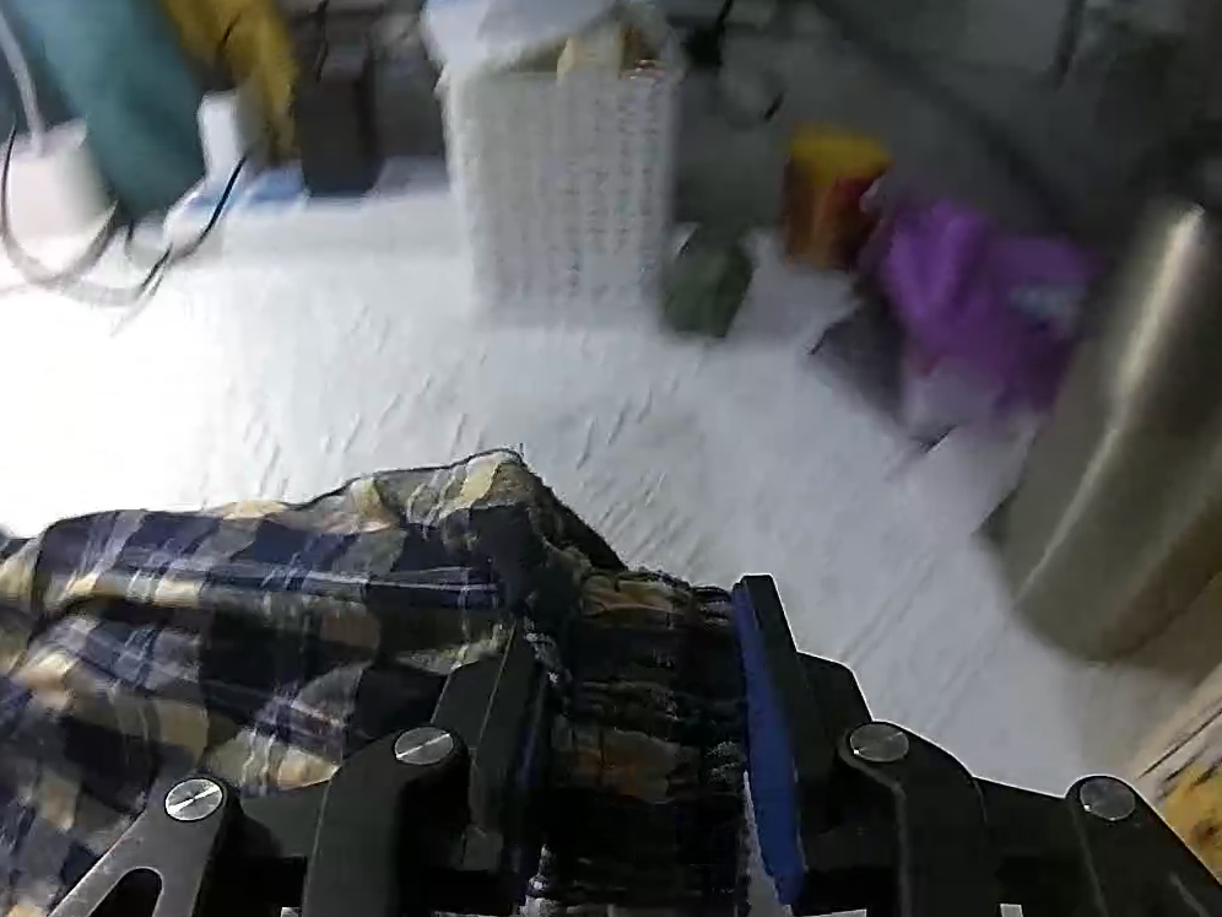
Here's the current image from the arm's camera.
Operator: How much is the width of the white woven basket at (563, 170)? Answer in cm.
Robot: roughly 9.0 cm
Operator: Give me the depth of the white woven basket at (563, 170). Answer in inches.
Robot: Approximately 11.6 in.
